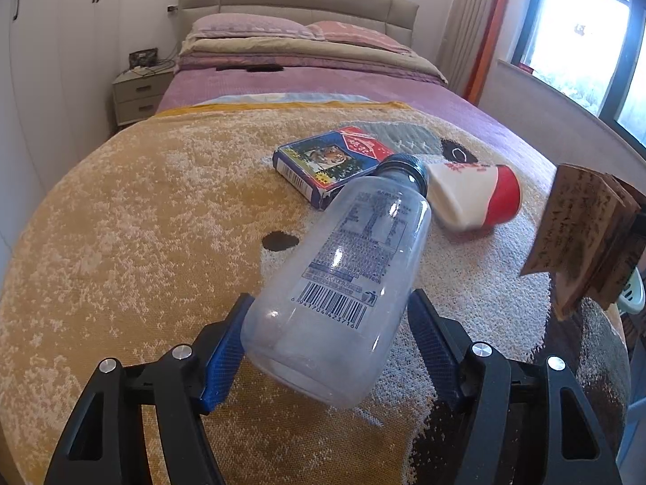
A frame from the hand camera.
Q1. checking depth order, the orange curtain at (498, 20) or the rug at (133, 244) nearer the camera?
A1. the rug

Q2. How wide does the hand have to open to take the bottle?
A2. 2.0 inches

